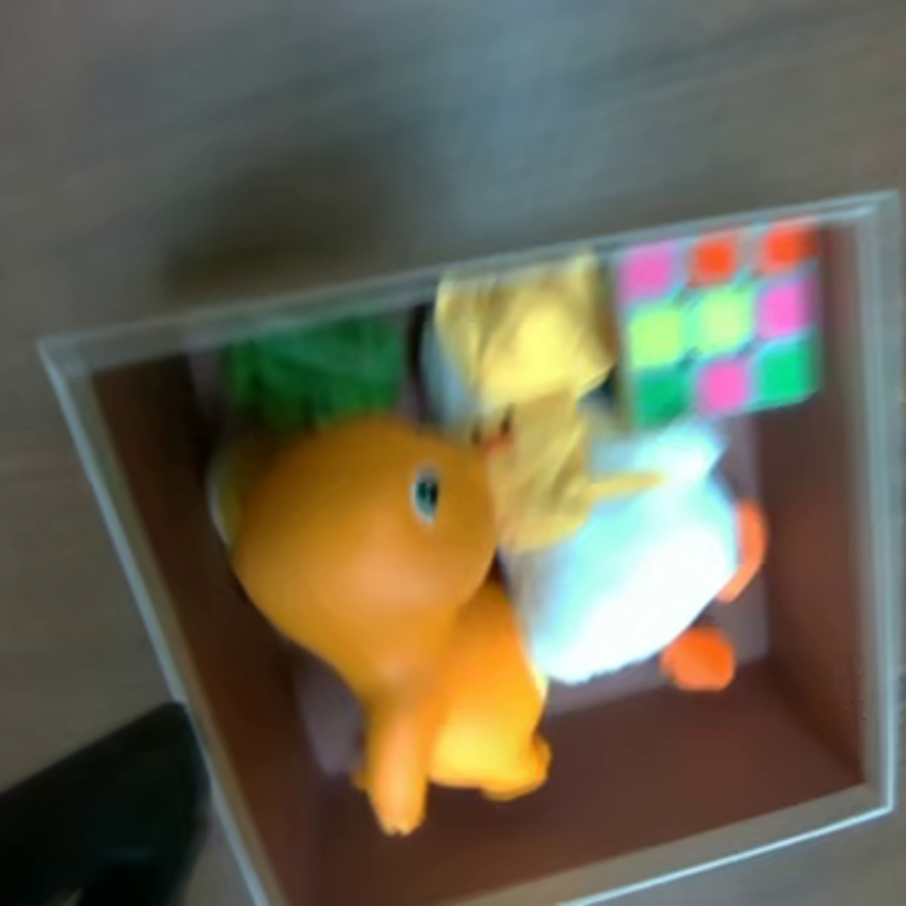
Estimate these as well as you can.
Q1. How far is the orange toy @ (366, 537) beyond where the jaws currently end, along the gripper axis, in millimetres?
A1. 95 millimetres along the approach axis.

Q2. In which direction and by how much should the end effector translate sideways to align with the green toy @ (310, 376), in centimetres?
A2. Just about 7.1 centimetres to the left.

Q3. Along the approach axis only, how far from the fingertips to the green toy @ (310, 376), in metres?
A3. Roughly 0.135 metres ahead of the tips.

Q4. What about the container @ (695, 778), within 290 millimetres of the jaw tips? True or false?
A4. true

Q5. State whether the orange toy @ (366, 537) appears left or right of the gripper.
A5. Left, that's it.

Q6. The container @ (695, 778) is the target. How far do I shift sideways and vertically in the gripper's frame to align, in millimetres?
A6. To center the container @ (695, 778) on the tool axis, the gripper moves 42 millimetres to the right and 154 millimetres down.

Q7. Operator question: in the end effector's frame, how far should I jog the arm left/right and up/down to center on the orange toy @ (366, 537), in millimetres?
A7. Move 50 millimetres to the left and 31 millimetres down.

